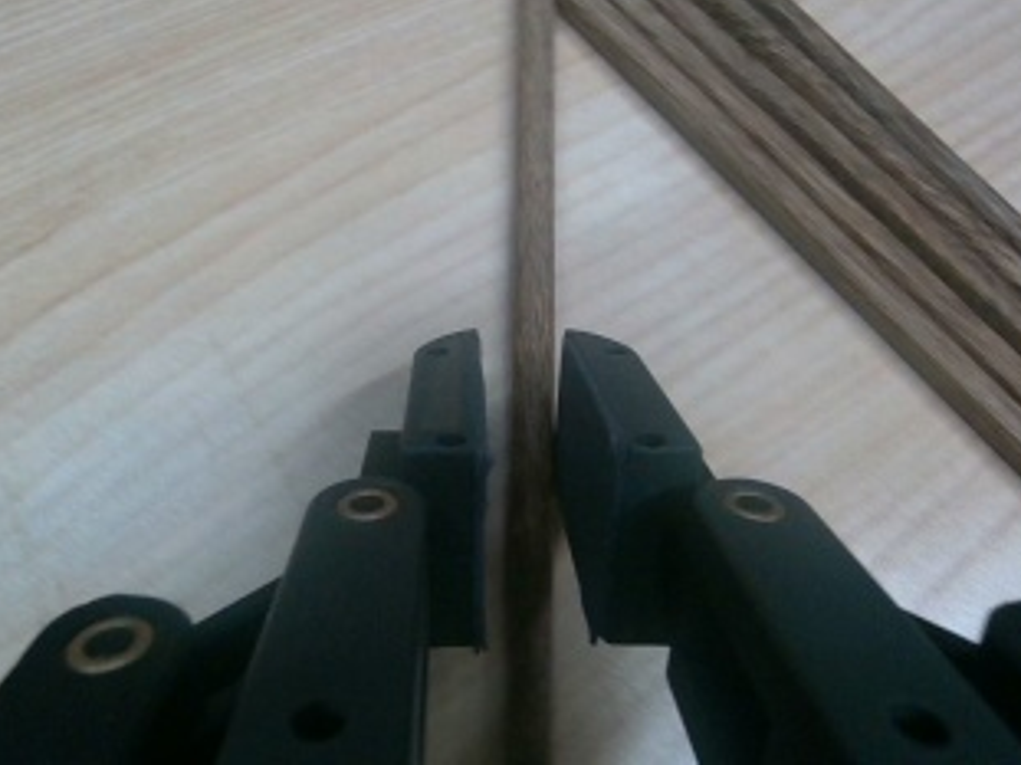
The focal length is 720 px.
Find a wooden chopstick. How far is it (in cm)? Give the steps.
Location: (871, 267)
Endpoints: (848, 298), (902, 245)
Apparent size = sqrt((902 - 848)^2 + (298 - 245)^2) = 76 px
Physical size: about 1.3 cm
Depth = focal length * physical size / apparent size = 720 * 1.3 / 76 = 12.3 cm
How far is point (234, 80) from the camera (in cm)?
14.1
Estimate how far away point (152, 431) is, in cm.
11.2
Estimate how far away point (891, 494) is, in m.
0.111
